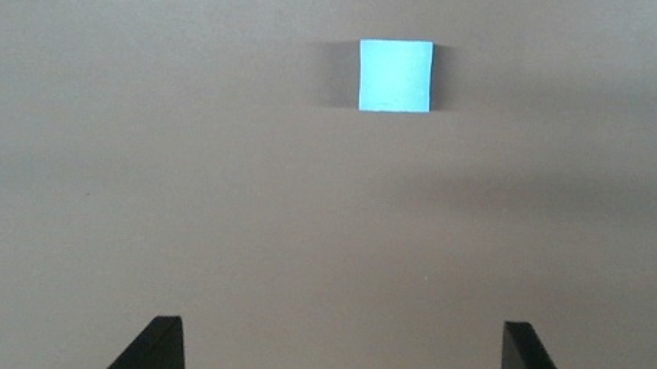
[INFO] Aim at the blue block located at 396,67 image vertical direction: Up
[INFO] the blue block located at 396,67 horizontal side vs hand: Right
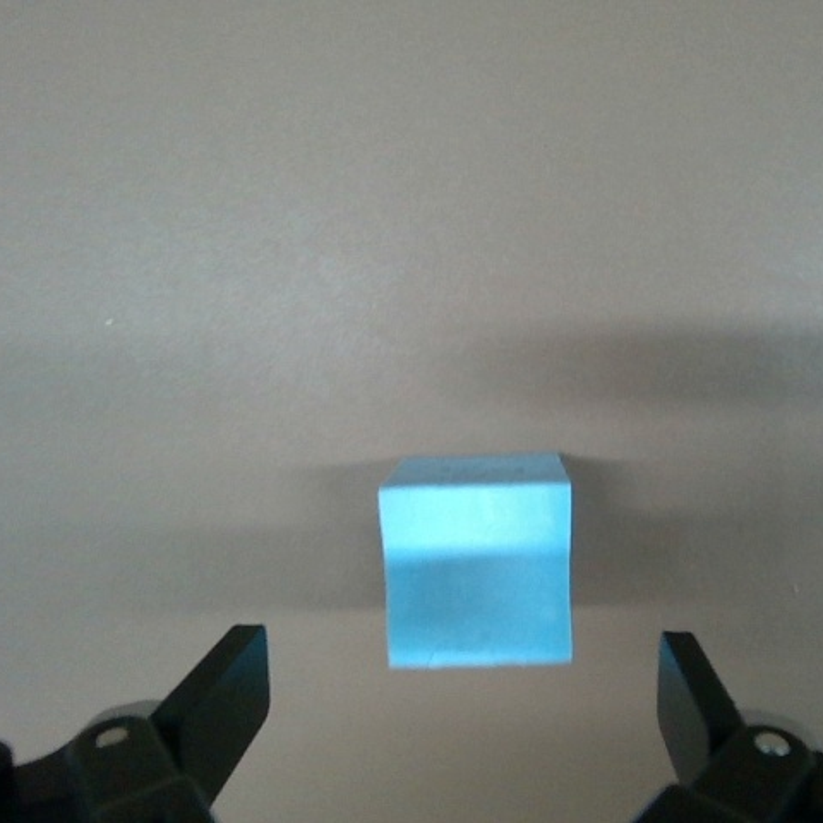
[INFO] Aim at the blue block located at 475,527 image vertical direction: Up
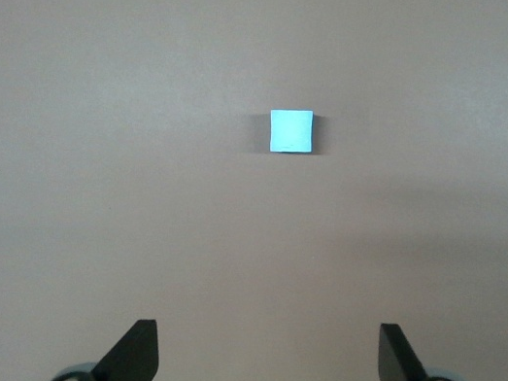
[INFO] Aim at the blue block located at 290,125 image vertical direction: Up
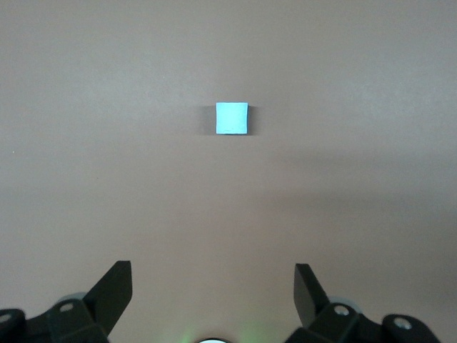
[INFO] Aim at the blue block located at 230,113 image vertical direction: Up
